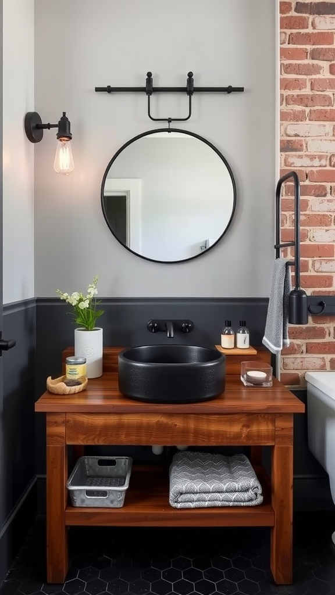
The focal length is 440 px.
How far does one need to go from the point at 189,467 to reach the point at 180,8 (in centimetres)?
213

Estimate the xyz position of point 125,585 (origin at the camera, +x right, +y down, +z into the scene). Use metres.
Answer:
(-0.16, 1.07, 1.61)

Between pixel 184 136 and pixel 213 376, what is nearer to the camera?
pixel 213 376

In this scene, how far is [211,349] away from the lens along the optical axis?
6.16ft

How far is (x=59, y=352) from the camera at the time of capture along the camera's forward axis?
2152 mm

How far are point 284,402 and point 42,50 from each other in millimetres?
1951

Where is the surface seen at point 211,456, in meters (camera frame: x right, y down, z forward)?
(0.20, 0.72, 1.96)

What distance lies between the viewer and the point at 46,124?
2059 millimetres

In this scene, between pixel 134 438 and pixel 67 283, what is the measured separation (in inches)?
34.5

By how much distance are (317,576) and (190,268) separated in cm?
139

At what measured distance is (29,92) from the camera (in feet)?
6.68

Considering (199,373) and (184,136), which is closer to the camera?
(199,373)

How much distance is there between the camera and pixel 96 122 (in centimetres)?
211

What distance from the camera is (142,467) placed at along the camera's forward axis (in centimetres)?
207

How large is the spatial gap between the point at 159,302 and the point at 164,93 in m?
1.01

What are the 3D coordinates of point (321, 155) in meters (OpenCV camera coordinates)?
(0.74, -0.68, 2.08)

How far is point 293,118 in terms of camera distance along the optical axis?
208 cm

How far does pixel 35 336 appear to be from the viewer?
7.01 feet

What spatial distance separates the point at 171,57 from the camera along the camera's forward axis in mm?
2109

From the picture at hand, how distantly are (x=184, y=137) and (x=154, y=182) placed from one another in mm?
264

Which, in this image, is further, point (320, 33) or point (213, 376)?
point (320, 33)
